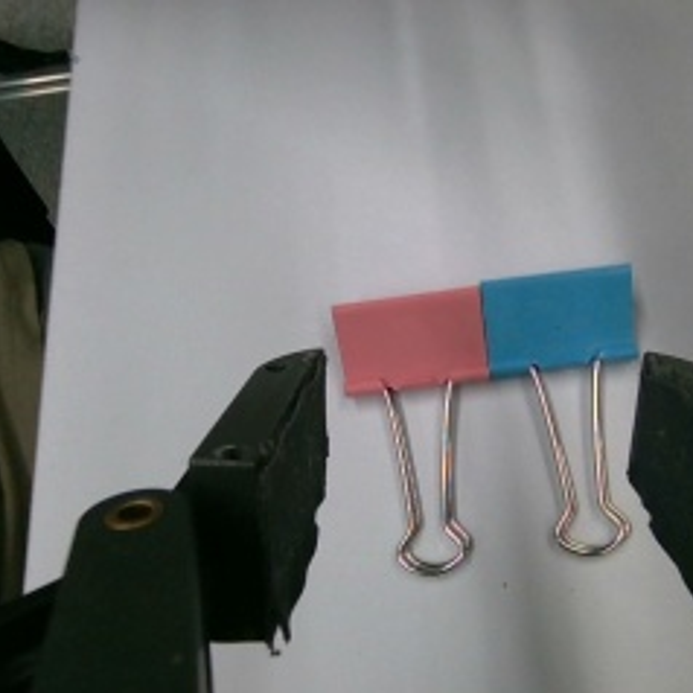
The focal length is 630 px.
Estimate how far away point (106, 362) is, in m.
0.19
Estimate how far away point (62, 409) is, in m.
0.19
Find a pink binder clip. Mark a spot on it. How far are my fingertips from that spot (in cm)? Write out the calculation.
Where the fingertips would meet: pixel (469, 398), depth ≈ 11.2 cm
Pink binder clip: pixel (412, 345), depth ≈ 17.3 cm
Ahead = object depth − fingertip depth = 17.3 − 11.2 = 6.1 cm
Right of the fingertips ≈ -1.1 cm
Down from the fingertips ≈ -1.0 cm
Straight-line distance = √(ahead² + right² + down²) = √(6.1² + (-1.1)² + (-1.0)²) = 6.3 cm
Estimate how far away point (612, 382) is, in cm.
17.9
